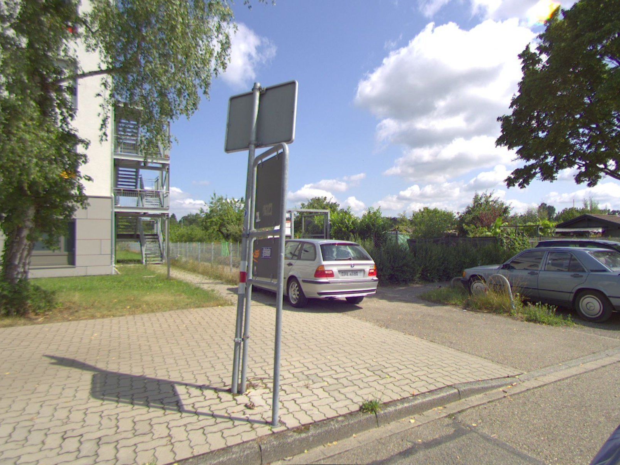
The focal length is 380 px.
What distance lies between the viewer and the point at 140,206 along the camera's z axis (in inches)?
868

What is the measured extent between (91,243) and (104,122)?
379 inches

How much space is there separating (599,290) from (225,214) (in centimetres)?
3077

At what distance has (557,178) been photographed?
1499 centimetres

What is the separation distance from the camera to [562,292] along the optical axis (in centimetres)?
761

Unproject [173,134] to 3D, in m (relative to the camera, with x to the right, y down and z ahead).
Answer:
(-2.52, -1.74, 7.22)

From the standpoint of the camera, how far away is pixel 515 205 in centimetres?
3064

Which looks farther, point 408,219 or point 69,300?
point 408,219

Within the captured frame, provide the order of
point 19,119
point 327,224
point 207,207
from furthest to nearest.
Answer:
point 207,207, point 327,224, point 19,119

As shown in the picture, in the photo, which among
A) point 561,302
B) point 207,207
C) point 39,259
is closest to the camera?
point 561,302

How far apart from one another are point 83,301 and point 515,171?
49.6 ft

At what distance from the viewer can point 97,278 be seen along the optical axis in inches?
525

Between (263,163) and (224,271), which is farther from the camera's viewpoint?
(224,271)

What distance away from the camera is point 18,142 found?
5.52m

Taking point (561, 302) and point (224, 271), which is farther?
point (224, 271)

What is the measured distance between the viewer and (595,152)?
44.2 feet

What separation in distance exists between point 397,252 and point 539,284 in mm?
4561

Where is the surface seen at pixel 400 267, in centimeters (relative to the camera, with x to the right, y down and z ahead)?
(283, 104, 1193)

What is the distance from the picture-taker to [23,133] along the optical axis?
20.0ft

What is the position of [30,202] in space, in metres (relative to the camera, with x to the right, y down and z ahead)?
(-4.74, -0.49, 6.77)

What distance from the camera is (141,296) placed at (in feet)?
30.1

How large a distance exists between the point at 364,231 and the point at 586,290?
6.72 meters

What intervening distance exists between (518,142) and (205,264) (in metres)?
12.6
